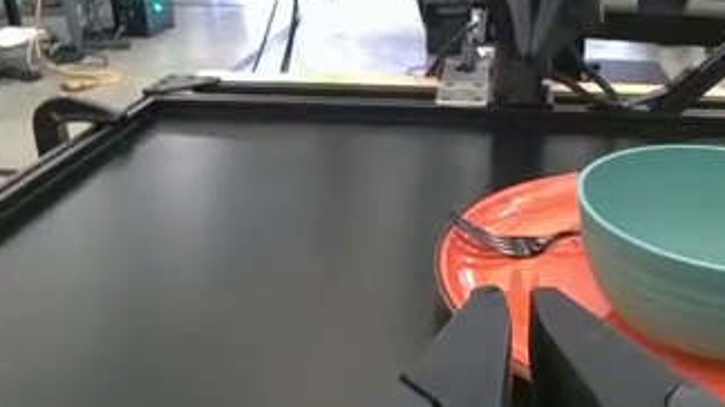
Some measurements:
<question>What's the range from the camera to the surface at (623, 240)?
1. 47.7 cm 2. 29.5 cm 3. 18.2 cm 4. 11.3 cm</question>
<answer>2. 29.5 cm</answer>
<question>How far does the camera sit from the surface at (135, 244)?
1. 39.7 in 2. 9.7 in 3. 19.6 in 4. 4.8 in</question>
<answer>3. 19.6 in</answer>
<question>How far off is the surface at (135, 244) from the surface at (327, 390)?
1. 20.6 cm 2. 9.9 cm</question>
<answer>1. 20.6 cm</answer>
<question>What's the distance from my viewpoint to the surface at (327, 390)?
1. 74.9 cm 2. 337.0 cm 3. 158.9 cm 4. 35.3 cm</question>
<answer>4. 35.3 cm</answer>
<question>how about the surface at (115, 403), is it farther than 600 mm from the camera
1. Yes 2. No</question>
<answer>2. No</answer>
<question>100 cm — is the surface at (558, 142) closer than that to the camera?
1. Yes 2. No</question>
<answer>1. Yes</answer>
